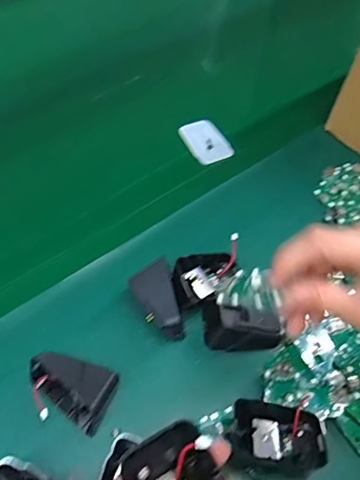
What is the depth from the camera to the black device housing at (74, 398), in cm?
36.4
